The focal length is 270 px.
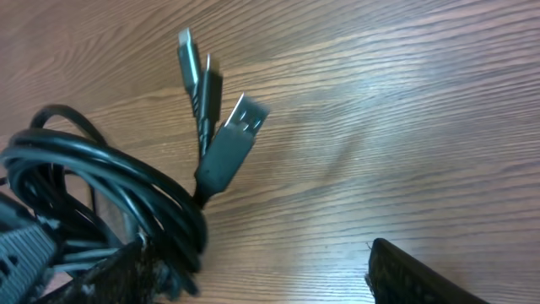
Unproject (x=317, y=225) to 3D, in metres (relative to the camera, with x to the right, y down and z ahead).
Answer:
(0.063, 0.095, 0.343)

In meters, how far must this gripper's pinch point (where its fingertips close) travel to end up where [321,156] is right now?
0.25

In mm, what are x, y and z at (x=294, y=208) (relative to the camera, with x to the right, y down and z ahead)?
(34, 74, 353)

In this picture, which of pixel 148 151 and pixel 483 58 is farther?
pixel 148 151

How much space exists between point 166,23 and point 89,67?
184 mm

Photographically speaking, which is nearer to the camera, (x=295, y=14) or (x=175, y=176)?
(x=295, y=14)

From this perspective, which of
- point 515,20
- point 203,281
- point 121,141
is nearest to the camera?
point 515,20

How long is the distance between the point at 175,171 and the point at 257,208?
14.6cm

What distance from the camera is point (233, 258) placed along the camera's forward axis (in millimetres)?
396

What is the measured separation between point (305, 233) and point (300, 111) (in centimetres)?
15.6

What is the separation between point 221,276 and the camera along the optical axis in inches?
16.04

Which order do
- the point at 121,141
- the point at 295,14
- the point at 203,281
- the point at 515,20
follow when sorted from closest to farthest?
the point at 515,20 → the point at 295,14 → the point at 203,281 → the point at 121,141

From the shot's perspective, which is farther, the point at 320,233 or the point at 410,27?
the point at 320,233

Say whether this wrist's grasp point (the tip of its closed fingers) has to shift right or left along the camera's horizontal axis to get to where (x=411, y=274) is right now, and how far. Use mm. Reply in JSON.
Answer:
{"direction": "right", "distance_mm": 36}

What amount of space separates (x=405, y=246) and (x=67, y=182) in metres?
0.59

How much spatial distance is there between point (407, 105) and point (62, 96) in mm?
590

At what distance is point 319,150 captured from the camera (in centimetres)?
33.5

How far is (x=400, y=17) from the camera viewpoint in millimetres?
290

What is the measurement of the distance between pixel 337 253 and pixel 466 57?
255 mm

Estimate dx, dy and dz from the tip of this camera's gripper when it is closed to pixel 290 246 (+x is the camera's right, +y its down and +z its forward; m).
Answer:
(0.031, 0.091, 0.265)

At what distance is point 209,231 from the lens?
0.41m

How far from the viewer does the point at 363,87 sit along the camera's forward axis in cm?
30.9

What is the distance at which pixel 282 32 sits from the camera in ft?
1.12

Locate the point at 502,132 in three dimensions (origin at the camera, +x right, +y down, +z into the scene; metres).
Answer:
(0.229, -0.018, 0.264)

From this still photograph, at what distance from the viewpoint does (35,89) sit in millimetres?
547

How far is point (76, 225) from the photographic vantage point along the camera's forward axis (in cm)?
14.1

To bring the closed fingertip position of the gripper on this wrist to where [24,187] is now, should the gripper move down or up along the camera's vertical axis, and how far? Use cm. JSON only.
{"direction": "up", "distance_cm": 1.8}
